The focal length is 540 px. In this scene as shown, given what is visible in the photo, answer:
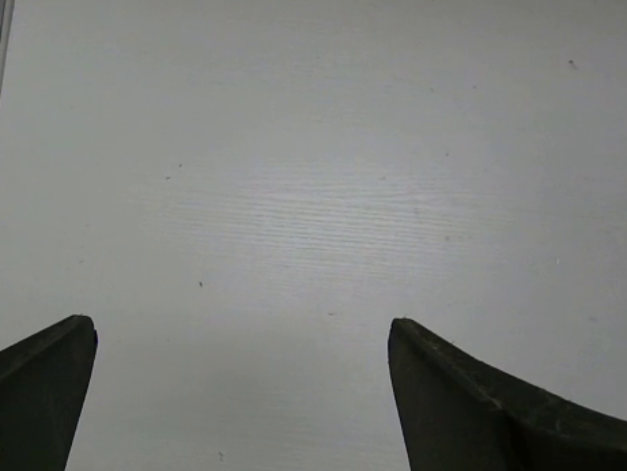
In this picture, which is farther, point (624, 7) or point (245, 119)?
point (624, 7)

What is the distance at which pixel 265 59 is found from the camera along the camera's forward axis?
1.572 ft

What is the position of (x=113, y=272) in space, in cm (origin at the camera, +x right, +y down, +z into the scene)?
(-16.7, 3.1, 43.1)

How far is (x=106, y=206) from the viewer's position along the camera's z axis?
1.450ft

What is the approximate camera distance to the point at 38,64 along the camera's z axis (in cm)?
46.4

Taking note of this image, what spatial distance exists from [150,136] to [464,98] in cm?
27.4

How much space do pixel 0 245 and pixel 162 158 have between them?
0.157 meters

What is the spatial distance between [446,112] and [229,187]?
0.651 ft

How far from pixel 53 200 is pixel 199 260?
0.451 feet

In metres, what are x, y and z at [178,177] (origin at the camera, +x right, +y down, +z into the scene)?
(-0.115, -0.049, 0.451)

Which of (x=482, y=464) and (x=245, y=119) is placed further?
(x=245, y=119)

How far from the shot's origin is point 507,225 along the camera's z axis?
46.4 cm

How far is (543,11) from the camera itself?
508 mm

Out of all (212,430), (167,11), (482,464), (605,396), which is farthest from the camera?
(167,11)

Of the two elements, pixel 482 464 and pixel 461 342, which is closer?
pixel 482 464

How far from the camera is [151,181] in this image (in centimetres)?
44.9

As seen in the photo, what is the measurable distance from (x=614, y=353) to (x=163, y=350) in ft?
1.192

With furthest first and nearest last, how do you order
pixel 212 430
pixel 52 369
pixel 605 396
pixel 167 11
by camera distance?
pixel 167 11 → pixel 605 396 → pixel 212 430 → pixel 52 369

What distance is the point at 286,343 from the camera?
0.429 metres

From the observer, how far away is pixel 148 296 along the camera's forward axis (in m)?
0.429

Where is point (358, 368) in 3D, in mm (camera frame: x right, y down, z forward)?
(35, 107, 429)

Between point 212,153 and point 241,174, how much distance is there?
3.2 cm

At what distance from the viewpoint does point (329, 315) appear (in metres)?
0.437
